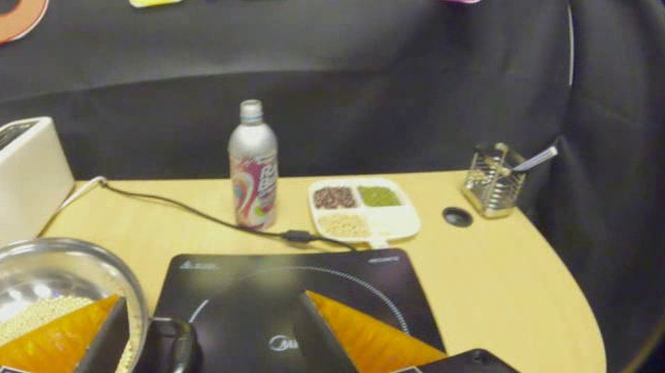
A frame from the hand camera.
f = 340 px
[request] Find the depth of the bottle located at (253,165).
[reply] 417 mm.
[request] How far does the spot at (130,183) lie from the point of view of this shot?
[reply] 548 mm.
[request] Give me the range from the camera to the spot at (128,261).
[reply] 382 mm.
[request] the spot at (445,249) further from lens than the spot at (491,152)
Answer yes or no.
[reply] No.
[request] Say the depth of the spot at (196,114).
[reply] 608 mm.
